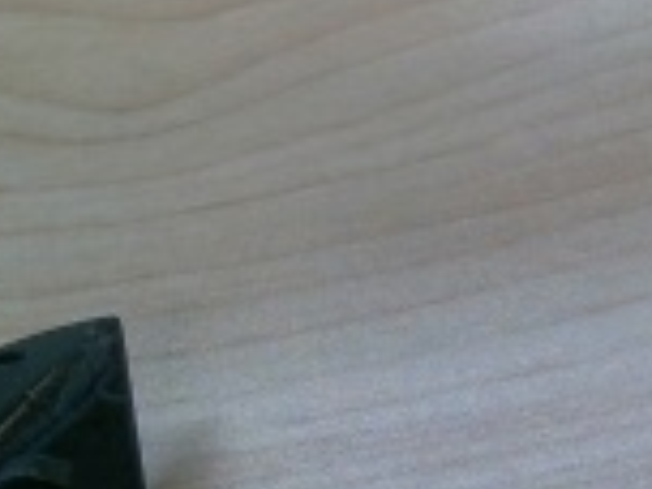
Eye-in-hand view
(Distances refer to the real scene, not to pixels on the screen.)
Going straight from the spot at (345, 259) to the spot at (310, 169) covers 0.014m.
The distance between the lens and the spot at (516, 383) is 0.097m.
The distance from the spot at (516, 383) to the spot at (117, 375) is 0.041m.
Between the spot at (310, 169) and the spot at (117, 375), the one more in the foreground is the spot at (117, 375).
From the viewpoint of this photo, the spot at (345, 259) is 0.109m away.
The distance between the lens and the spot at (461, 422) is 0.096m.
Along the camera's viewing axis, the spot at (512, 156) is 0.112m out.
